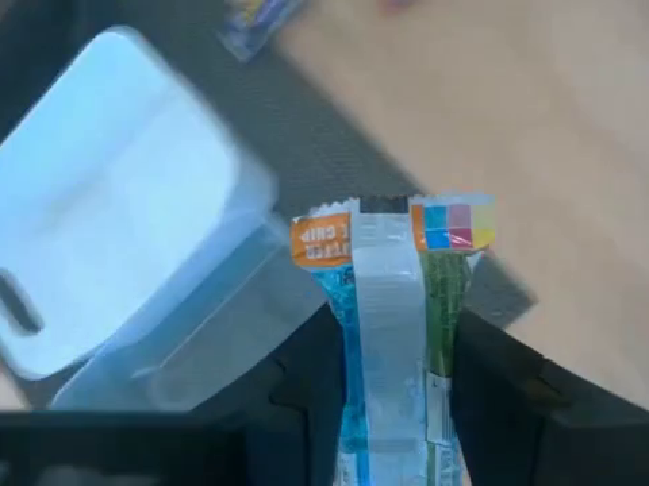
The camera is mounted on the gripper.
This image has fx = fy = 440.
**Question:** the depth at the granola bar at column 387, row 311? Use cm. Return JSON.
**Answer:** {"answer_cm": 8.3}

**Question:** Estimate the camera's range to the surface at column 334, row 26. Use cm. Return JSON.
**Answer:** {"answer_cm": 31.9}

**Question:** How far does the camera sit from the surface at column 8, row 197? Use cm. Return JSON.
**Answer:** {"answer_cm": 33.0}

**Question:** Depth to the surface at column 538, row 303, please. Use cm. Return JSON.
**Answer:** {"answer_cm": 27.4}

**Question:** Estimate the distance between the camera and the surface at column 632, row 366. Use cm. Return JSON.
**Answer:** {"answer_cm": 25.7}

